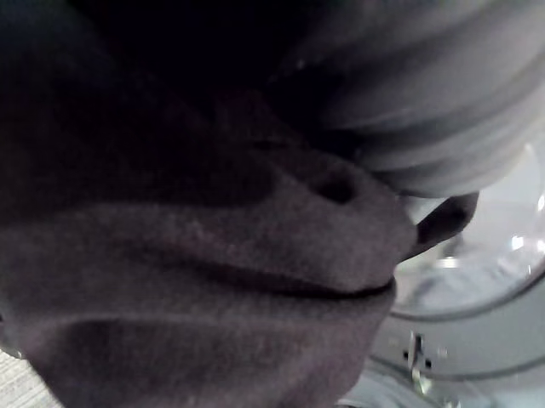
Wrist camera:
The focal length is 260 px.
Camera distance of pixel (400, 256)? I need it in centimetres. 7.8 cm.
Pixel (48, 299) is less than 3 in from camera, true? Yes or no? Yes.
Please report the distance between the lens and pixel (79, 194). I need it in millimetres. 44 mm.
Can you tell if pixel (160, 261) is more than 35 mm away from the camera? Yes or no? Yes.
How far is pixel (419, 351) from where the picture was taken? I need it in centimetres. 31.8 cm.
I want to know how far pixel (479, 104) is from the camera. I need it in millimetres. 57 mm.
